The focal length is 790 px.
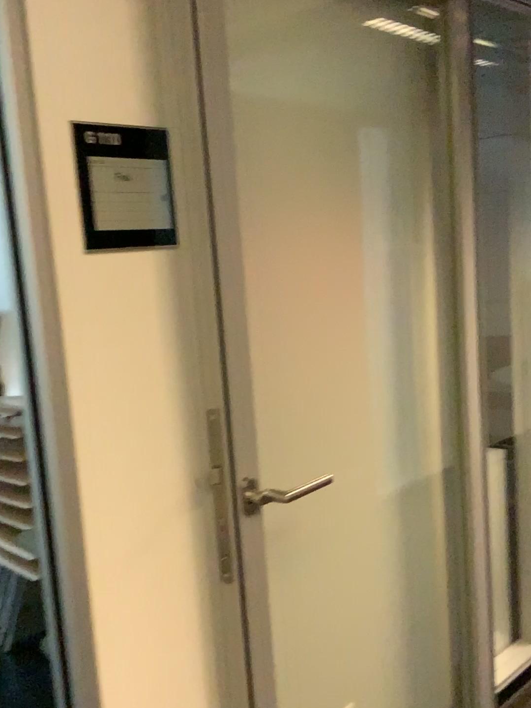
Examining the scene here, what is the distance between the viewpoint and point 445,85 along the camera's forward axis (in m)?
1.90

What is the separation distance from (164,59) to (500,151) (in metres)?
1.51

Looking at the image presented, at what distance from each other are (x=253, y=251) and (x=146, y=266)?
0.94 feet

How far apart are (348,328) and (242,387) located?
0.46 m

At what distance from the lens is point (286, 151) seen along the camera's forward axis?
1695 millimetres

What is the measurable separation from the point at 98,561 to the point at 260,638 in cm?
33

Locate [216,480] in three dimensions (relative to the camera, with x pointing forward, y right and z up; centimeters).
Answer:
(139, -9, -22)

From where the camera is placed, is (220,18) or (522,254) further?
(522,254)

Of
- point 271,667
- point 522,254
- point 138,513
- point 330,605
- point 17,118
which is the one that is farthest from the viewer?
point 522,254

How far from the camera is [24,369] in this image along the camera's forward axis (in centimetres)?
130

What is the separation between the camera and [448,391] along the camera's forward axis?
2119 millimetres

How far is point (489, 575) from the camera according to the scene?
2606 mm

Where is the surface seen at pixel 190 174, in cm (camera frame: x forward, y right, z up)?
(133, -13, 30)

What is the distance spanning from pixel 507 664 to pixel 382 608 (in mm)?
858

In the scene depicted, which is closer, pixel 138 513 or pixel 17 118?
pixel 17 118

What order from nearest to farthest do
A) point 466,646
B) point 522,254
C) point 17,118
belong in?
point 17,118 < point 466,646 < point 522,254

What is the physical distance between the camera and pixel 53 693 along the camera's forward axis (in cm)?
143

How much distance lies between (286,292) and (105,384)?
499mm

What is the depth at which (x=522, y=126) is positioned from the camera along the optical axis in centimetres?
252

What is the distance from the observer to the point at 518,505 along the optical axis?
269 centimetres

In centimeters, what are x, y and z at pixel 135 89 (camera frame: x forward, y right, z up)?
(137, -23, 46)

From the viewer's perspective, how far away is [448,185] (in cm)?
195

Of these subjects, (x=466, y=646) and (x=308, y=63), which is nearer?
(x=308, y=63)
